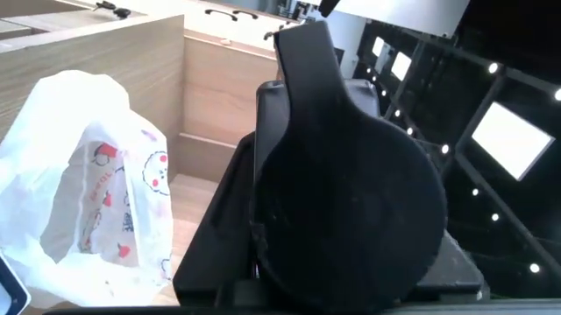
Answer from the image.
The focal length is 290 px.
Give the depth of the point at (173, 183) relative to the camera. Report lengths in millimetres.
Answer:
roughly 844 mm
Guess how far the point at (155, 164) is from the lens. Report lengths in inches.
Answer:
roughly 17.6 in
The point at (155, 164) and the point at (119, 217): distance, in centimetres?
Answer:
roughly 12.0 cm
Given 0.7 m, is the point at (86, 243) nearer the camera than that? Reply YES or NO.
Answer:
YES
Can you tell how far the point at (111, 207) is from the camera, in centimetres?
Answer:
roughly 47.9 cm
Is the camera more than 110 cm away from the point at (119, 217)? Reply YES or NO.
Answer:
NO
